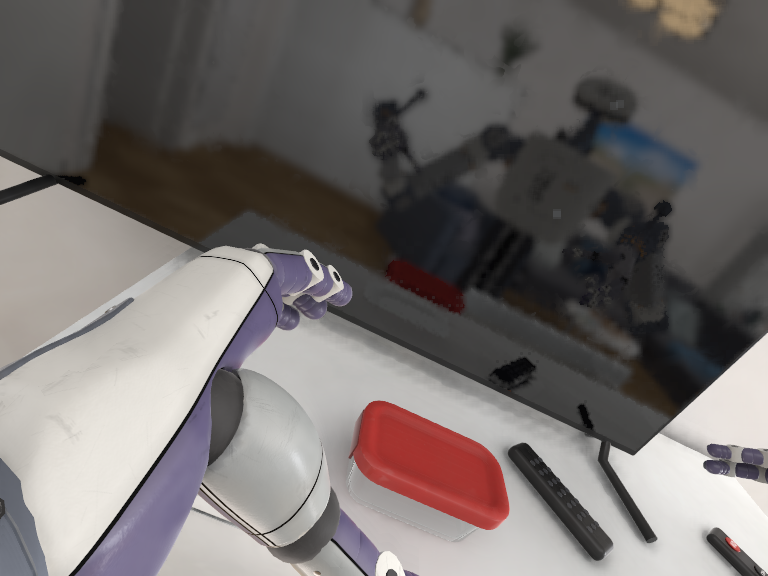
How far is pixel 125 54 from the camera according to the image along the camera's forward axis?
0.498 m

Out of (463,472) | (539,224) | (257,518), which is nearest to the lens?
(257,518)

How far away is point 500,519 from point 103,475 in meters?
0.416

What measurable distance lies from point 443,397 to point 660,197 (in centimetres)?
40.0

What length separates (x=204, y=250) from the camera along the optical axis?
1.961 feet

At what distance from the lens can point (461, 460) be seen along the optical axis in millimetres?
445

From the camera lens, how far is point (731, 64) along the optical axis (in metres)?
0.454

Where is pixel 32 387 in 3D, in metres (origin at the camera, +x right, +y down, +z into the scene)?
(-0.057, 0.016, 0.067)

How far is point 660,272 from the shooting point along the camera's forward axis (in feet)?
1.829

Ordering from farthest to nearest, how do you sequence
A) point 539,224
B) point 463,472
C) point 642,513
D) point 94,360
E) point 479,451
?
1. point 642,513
2. point 539,224
3. point 479,451
4. point 463,472
5. point 94,360

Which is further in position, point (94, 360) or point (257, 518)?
point (257, 518)

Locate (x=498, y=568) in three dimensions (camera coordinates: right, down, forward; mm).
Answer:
(119, 292, 432)

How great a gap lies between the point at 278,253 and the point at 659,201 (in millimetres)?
539

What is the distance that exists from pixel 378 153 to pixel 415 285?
18.8cm

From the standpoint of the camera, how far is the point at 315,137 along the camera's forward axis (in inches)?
20.48

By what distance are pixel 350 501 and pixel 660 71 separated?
0.572 meters

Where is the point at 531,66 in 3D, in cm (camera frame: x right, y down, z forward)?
(16.7, -25.1, 47.0)

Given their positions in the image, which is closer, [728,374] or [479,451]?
[479,451]

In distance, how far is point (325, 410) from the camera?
0.504 meters

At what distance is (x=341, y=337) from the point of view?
650 mm

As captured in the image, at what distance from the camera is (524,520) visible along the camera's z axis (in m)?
0.506

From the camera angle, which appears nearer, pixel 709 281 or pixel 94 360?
pixel 94 360

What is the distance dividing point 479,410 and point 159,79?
63.9cm
